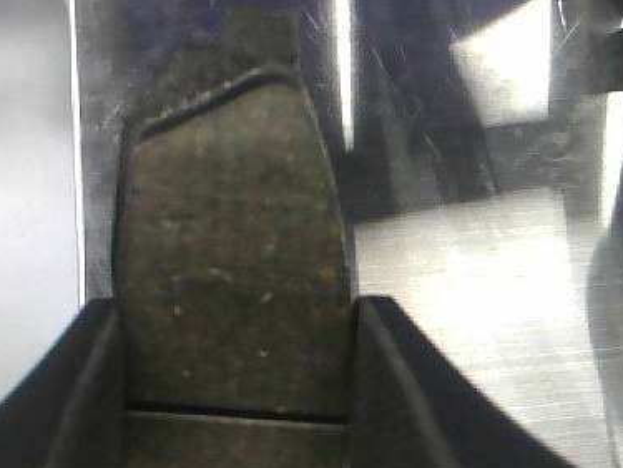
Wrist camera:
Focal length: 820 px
Operator: Identify whichever of point (499, 15) and point (225, 128) lies farther from the camera.
Robot: Point (499, 15) lies farther out.
Operator: Identify whichever of the shiny steel bench at (477, 336) and point (391, 412) lies farther from the camera.
Robot: The shiny steel bench at (477, 336) lies farther out.
Operator: Identify whichever of point (271, 354) and point (27, 360) lies farther from the camera.
Robot: Point (27, 360) lies farther out.
